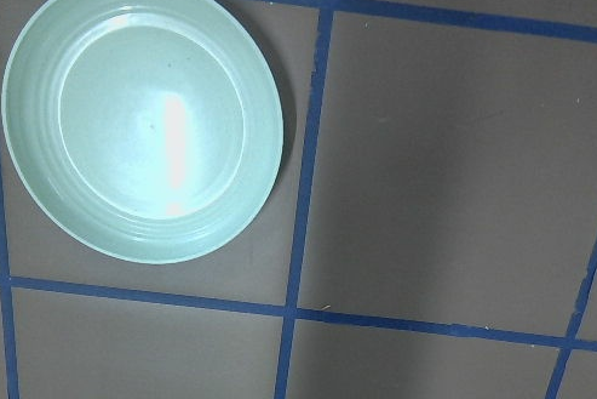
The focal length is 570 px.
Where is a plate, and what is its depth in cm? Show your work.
Position in the image: (141, 112)
Opposite edges: (4, 127), (281, 127)
Size in the image = 281 - 4 = 277 px
Real size ≈ 19.5 cm
Distance = focal length * real size / size in the image = 570 * 19.5 / 277 = 40.1 cm
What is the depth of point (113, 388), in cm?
50.2
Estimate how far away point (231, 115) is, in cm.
40.8
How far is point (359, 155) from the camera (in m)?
0.424
